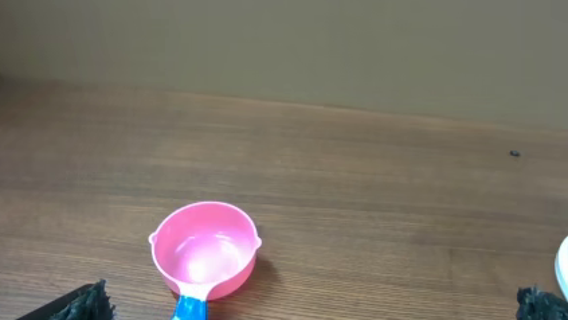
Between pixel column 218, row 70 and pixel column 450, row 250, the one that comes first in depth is pixel column 450, row 250.
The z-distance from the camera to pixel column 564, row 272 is 320 millimetres.
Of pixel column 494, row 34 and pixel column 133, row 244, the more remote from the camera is pixel column 494, row 34.
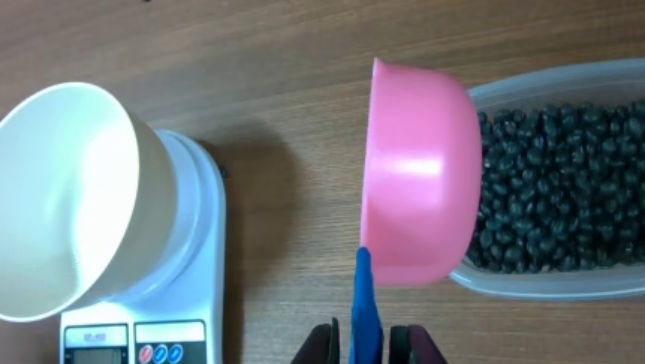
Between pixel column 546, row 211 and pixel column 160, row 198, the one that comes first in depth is pixel column 546, row 211.
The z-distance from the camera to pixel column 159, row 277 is 378 millimetres.
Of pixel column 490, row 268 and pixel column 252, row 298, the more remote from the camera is pixel column 252, row 298.
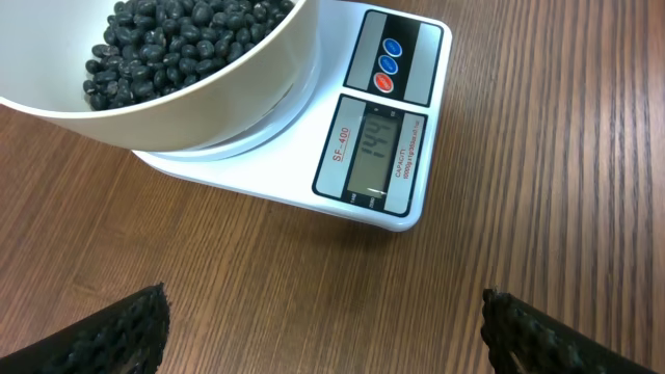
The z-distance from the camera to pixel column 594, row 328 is 174 millimetres.
